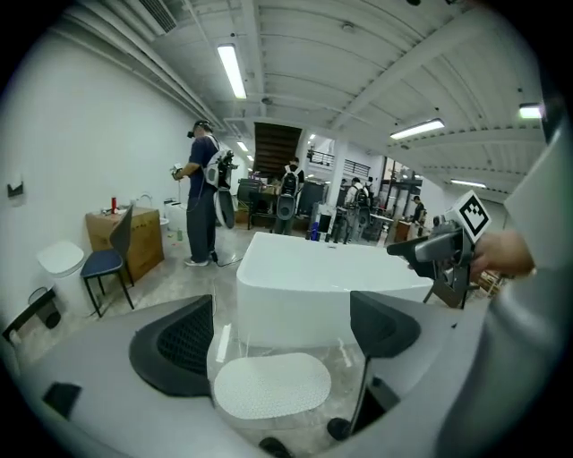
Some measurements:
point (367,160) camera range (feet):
17.6
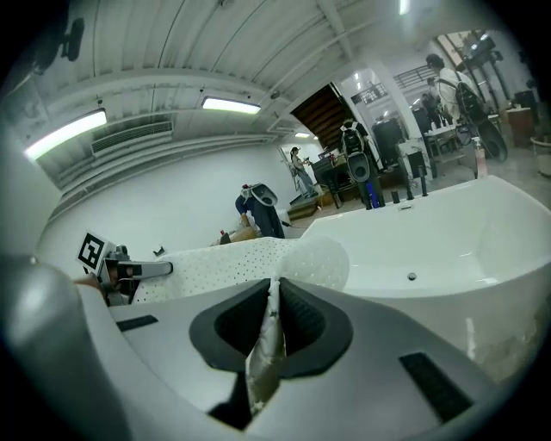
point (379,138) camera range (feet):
7.1
